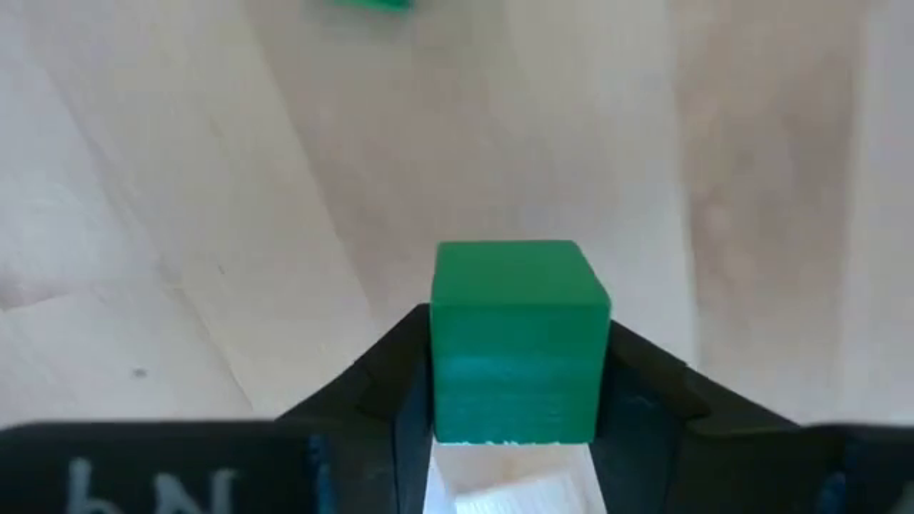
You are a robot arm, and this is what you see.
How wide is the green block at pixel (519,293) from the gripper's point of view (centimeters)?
About 2.9 cm
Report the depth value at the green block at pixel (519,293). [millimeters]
About 78 mm
